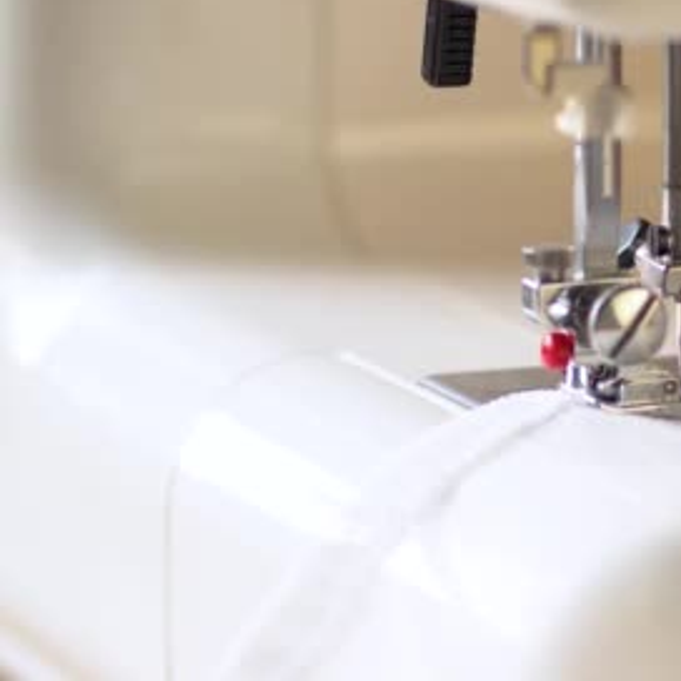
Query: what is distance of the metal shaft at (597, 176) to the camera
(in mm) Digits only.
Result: 601
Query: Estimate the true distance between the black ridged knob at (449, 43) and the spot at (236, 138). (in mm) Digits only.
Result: 151
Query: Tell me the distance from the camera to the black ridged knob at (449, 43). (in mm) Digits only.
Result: 641
